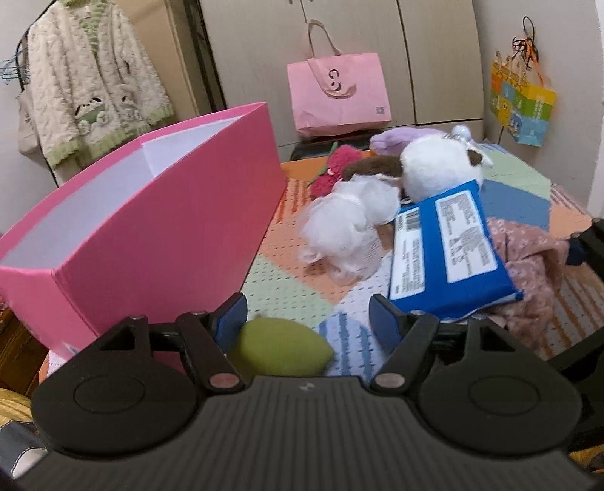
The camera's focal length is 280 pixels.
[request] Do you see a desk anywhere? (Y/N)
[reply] Y
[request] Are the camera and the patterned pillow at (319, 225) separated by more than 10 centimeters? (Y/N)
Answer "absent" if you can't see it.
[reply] absent
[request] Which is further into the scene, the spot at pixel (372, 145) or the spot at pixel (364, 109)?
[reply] spot at pixel (364, 109)
